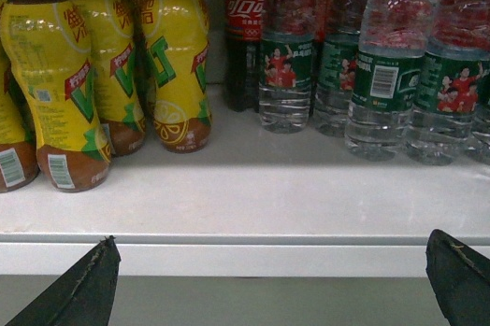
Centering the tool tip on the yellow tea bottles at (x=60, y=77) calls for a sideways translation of 15.0 centimetres to the left.
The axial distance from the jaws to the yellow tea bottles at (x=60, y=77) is 22.6 centimetres.
